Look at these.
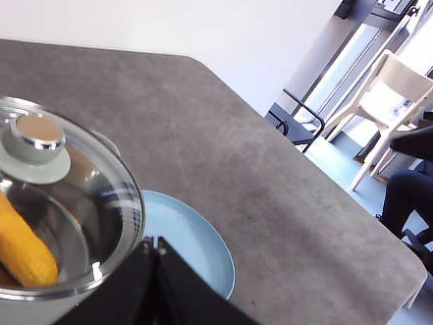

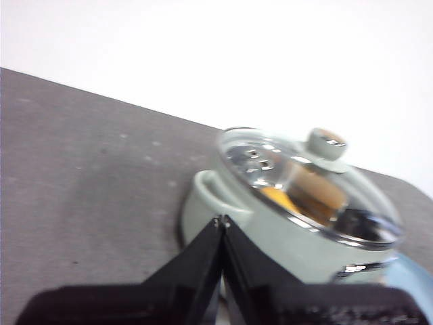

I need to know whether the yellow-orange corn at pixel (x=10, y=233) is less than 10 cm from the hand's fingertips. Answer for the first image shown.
no

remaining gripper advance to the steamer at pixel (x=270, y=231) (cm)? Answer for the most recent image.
Approximately 12.7 cm.

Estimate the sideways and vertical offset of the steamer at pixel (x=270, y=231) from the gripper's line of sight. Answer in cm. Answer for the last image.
Move 4.5 cm right and 8.5 cm down to align with the steamer at pixel (x=270, y=231).

